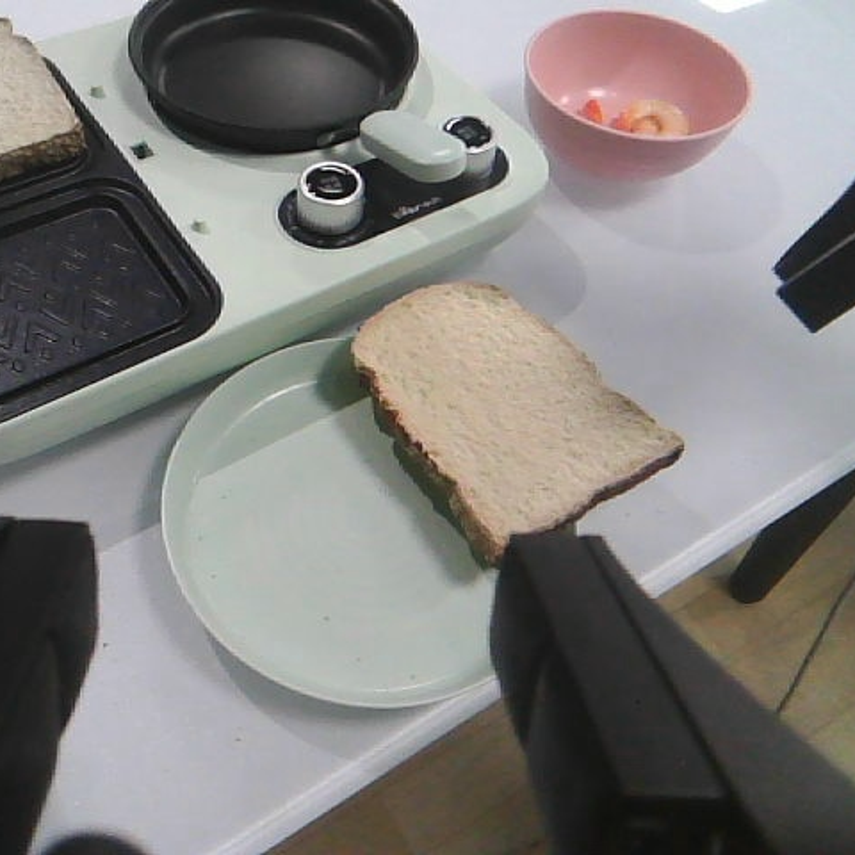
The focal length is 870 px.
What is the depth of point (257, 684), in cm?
35.8
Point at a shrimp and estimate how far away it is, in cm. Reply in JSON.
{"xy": [652, 116], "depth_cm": 56.0}
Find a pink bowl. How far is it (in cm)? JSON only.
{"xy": [613, 57], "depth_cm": 57.7}
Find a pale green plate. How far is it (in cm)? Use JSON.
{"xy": [312, 556], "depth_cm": 38.9}
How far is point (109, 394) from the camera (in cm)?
38.2
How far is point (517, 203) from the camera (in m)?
0.46
